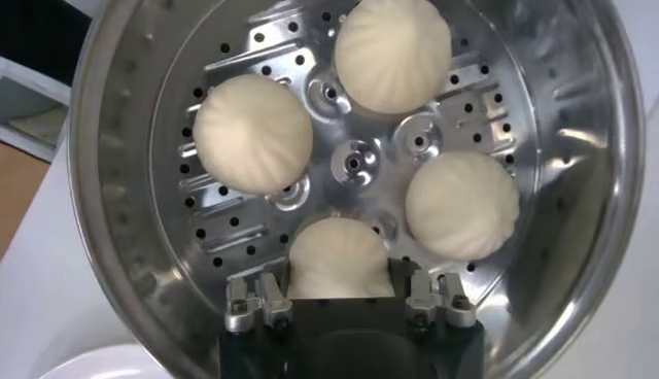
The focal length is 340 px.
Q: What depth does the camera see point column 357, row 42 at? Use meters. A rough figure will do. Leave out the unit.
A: 0.19
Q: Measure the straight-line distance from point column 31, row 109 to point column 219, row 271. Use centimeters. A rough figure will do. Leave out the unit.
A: 99
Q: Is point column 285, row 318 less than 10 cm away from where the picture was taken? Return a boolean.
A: false
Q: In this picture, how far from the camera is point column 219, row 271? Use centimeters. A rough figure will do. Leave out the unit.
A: 23
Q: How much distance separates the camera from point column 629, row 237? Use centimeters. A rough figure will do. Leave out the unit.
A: 18
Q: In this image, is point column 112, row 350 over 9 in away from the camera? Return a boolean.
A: true
